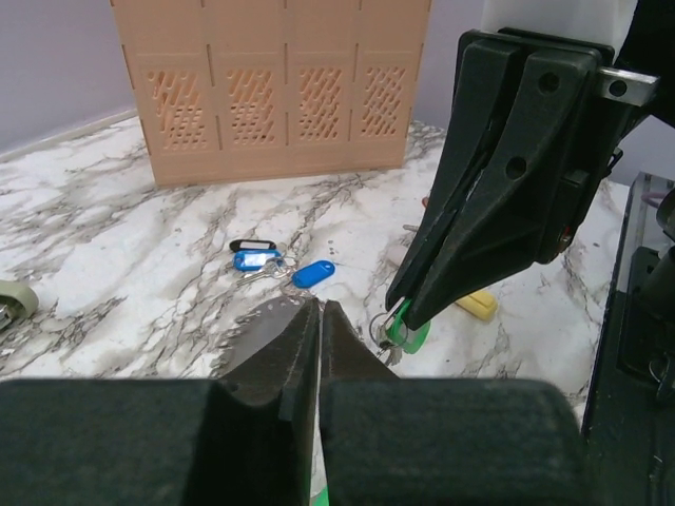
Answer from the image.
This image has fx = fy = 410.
What depth does the camera see the spot at x=602, y=372 at? I need it in cm. Roughly is fine.
34 cm
Can you measure the spot at x=55, y=137 to the spot at x=602, y=372? I need it in cm. Roughly is fine.
73 cm
Work out how far the spot at x=434, y=304 is from the camera's viewpoint. I need it in cm. Roughly is fine.
19 cm
Say the depth of the spot at x=55, y=137. I need it in cm. Roughly is fine.
59 cm
distance camera the spot at x=598, y=69
I need it in cm. Roughly is fine.
15 cm
Nearer to camera: the spot at x=102, y=328, or the spot at x=464, y=96?
The spot at x=464, y=96
Estimate how far from the lens the spot at x=629, y=402 is. I need it in cm. Roughly is fine.
33 cm
Between the spot at x=464, y=96 and the spot at x=102, y=328, how far is it? I need it in cm. Roughly is fine.
33 cm
